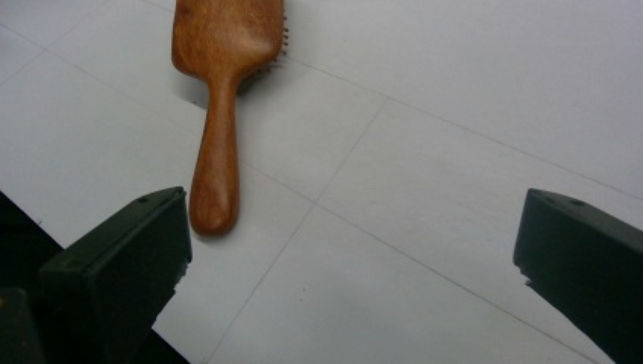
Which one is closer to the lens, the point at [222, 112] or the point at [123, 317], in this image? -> point at [123, 317]
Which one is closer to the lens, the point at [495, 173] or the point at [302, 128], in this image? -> point at [495, 173]
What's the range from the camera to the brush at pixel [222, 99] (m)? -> 0.214
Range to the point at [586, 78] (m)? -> 0.220
